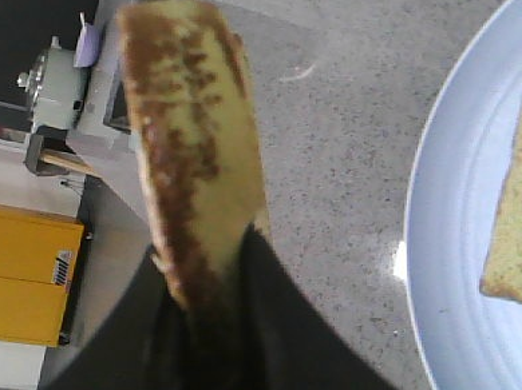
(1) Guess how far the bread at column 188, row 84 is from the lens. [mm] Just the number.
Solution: 92
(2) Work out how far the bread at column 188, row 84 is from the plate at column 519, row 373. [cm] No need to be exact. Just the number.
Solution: 26
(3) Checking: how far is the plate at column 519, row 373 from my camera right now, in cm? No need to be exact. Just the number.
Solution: 28
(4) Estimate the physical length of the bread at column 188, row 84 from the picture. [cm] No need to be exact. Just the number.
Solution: 5
